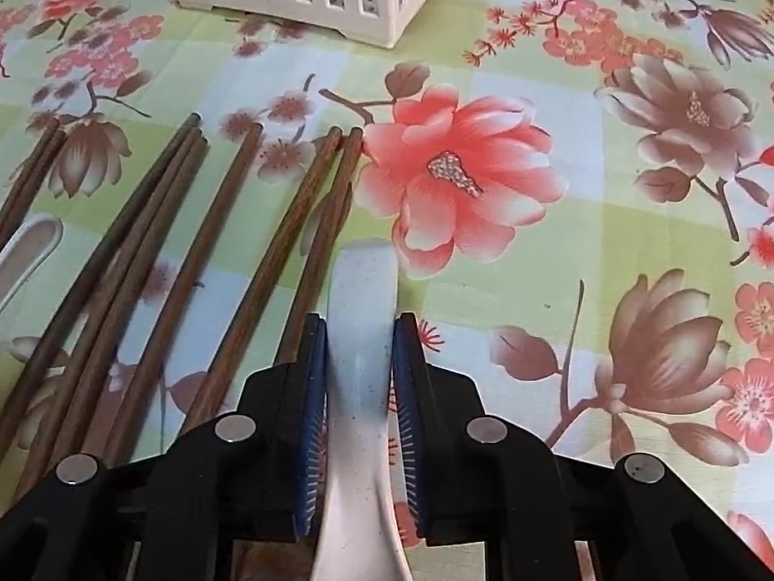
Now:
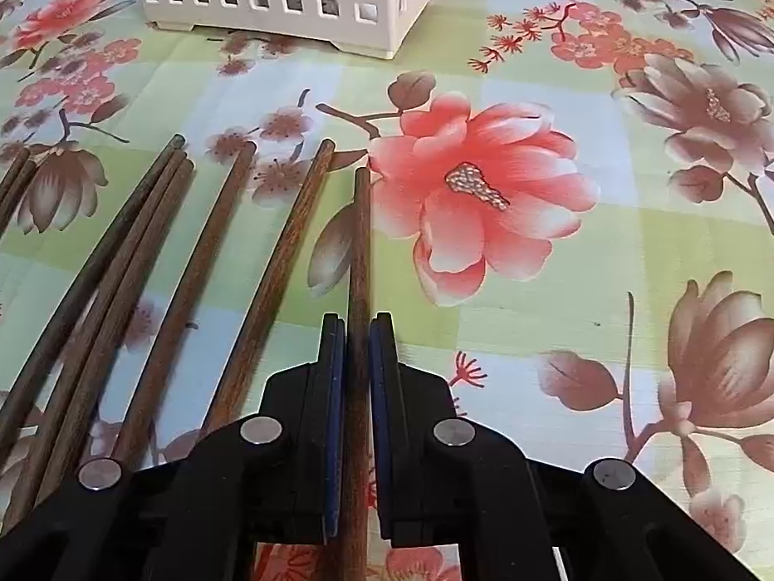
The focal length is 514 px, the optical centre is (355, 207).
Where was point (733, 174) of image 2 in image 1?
[702, 177]
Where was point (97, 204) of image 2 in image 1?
[121, 174]
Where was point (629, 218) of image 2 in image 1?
[592, 212]
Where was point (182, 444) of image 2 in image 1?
[188, 385]
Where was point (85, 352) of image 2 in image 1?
[108, 304]
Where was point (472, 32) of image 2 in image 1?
[470, 23]
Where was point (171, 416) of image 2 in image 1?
[179, 361]
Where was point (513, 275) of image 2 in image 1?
[478, 256]
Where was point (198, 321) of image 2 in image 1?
[206, 281]
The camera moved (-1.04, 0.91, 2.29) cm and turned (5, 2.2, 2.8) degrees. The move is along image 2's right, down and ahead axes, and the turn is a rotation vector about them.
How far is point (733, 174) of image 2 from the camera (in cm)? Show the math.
Match in image 1: (702, 177)
Lens distortion: too large to triangulate
Depth ≈ 15.7 cm
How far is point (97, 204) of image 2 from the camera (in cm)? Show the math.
Match in image 1: (121, 174)
Lens distortion: too large to triangulate
Depth ≈ 17.4 cm
